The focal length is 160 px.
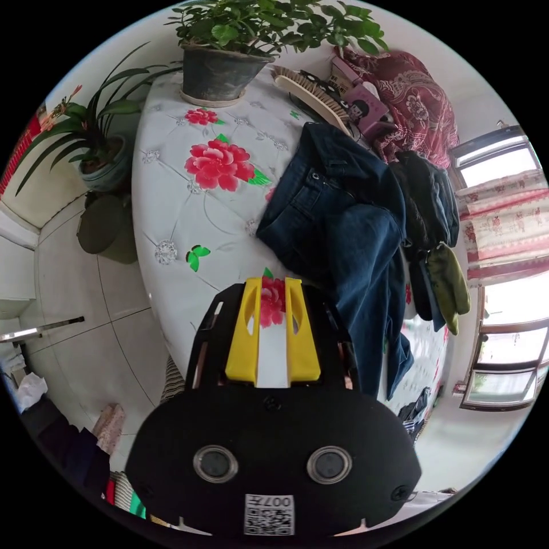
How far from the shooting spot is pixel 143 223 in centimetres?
18.6

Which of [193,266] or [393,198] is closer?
[193,266]

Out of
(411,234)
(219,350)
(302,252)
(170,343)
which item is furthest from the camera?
(411,234)

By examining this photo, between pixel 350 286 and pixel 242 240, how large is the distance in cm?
18.7

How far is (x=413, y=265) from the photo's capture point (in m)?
0.522

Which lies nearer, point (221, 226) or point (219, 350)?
point (219, 350)

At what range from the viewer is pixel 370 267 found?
24.3cm

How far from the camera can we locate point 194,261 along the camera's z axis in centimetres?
21.6

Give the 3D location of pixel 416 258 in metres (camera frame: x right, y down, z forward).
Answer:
(0.569, -0.081, 0.505)

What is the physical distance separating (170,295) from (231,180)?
221 millimetres

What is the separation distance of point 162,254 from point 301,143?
415 millimetres

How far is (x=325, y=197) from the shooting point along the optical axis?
327mm

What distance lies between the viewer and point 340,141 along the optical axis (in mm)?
307

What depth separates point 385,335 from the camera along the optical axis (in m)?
0.399

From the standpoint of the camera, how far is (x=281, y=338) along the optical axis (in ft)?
0.905

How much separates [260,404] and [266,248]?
246 millimetres

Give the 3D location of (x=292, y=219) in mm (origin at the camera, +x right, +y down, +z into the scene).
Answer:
(28, -107, 282)

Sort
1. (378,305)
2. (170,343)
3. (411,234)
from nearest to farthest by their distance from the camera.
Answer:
(170,343)
(378,305)
(411,234)

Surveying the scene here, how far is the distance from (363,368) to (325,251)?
32.2 centimetres

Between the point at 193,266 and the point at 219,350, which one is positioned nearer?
the point at 219,350

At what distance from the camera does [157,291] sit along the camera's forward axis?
190 millimetres

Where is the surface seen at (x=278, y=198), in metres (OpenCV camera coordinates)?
(0.002, -0.156, 0.289)

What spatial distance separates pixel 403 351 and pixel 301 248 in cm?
51.2
